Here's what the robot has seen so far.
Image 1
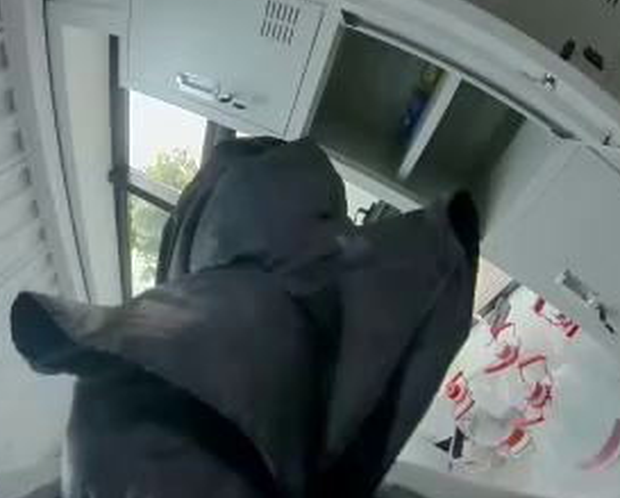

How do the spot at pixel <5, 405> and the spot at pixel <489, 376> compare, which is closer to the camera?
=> The spot at pixel <489, 376>
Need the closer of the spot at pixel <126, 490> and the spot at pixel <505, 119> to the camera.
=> The spot at pixel <126, 490>
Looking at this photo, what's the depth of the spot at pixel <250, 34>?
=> 23.6 inches
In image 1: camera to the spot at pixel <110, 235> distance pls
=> 88.1 inches
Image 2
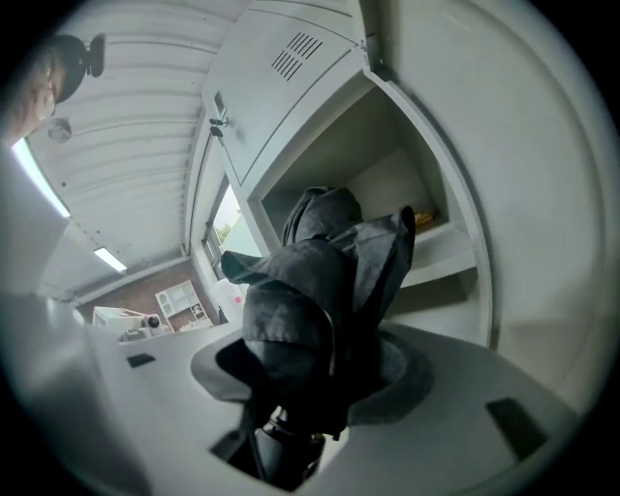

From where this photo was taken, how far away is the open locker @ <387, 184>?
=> 17.0 inches
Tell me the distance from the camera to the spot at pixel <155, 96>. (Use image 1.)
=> 28.8 inches
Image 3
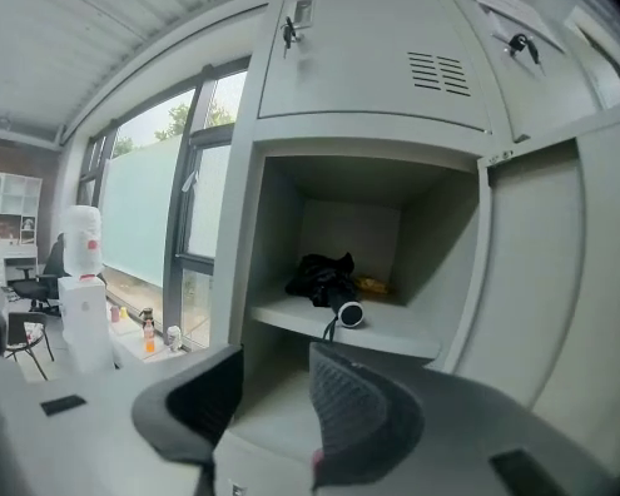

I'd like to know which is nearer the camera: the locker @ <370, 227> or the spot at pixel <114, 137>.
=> The locker @ <370, 227>
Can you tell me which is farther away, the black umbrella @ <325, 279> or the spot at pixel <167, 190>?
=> The spot at pixel <167, 190>
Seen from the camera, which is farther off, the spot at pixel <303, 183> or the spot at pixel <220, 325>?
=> The spot at pixel <303, 183>
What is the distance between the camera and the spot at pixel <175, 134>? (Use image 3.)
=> 46.1 inches
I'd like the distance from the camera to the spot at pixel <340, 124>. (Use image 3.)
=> 7.0 inches
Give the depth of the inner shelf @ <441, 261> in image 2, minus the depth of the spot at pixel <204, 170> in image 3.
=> -36.1 inches
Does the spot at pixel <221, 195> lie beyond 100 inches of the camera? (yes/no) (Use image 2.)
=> No
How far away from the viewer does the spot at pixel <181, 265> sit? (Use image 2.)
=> 136.2 inches
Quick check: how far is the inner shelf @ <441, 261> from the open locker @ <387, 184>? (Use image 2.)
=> 15.2 inches
